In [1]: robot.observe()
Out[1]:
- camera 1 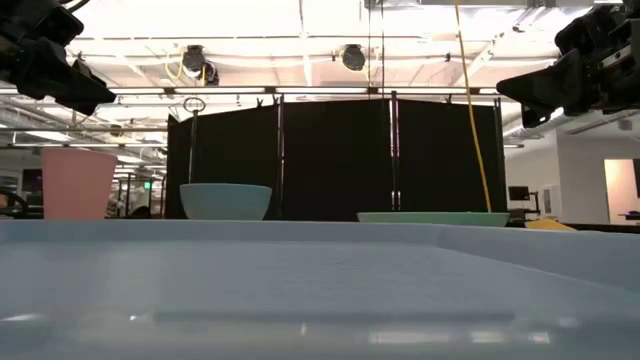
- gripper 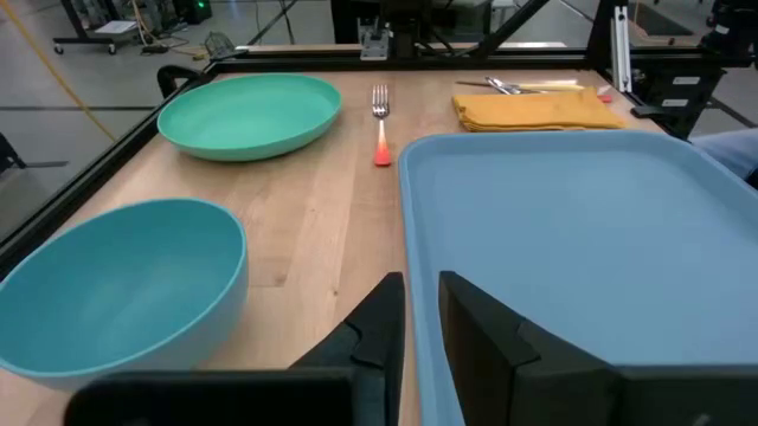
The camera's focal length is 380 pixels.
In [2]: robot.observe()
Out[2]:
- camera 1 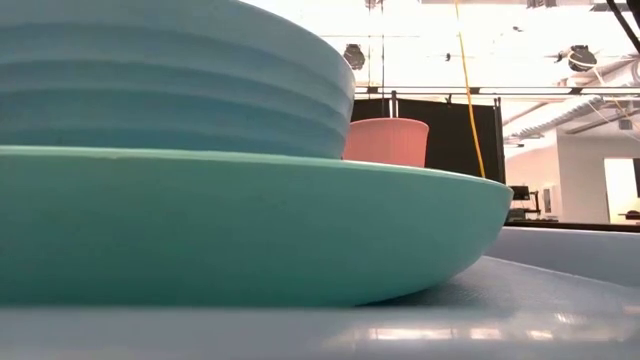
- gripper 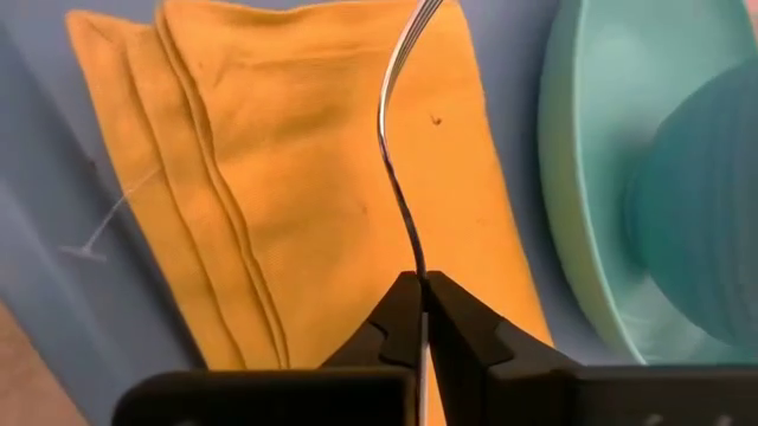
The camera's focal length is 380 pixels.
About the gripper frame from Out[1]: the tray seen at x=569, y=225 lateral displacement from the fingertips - 17.9 centimeters to the right
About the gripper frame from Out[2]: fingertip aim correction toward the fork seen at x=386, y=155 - 0.9 centimeters to the left, 3.1 centimeters up
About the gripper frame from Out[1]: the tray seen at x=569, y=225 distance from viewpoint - 38.9 centimeters
